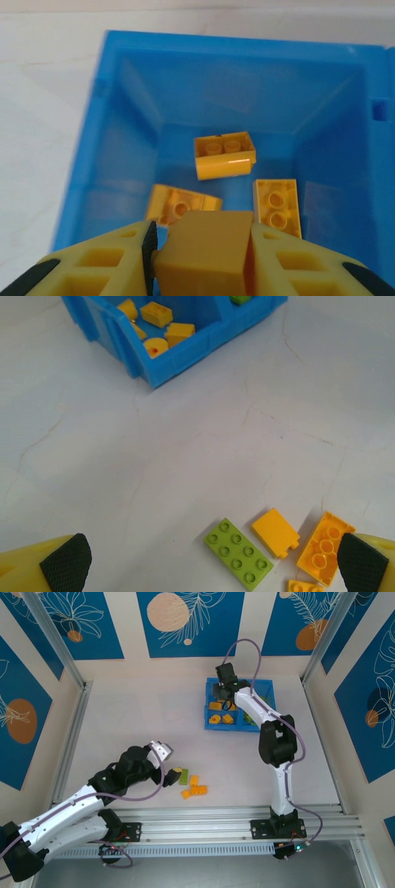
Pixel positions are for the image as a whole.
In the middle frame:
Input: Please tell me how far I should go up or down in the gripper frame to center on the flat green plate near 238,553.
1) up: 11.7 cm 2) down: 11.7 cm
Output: 2
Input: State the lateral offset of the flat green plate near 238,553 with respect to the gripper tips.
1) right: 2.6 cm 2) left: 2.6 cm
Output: 1
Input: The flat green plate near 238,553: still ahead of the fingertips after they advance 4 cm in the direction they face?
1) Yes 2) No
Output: 1
